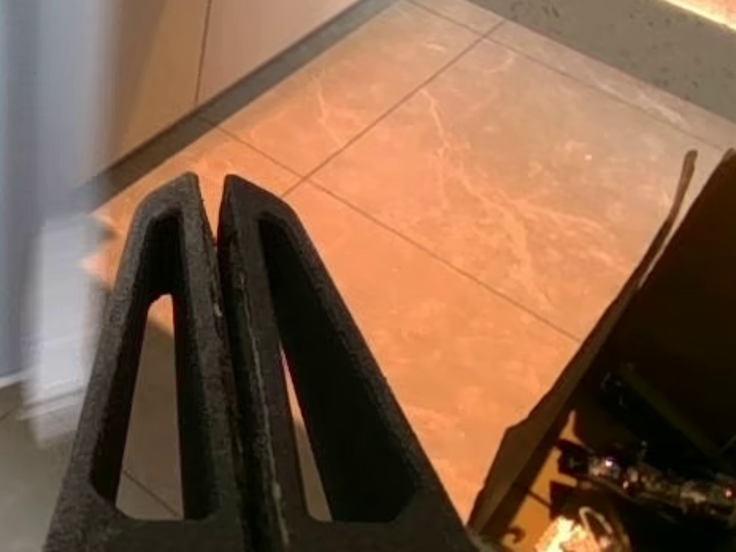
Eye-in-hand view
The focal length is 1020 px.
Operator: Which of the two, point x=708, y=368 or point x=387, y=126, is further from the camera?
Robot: point x=387, y=126
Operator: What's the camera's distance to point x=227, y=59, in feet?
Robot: 4.7
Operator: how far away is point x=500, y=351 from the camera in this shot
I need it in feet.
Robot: 4.4
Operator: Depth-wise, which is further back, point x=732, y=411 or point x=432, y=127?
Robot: point x=432, y=127
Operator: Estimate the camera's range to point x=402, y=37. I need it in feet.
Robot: 5.7
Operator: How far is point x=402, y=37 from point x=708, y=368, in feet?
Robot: 2.8
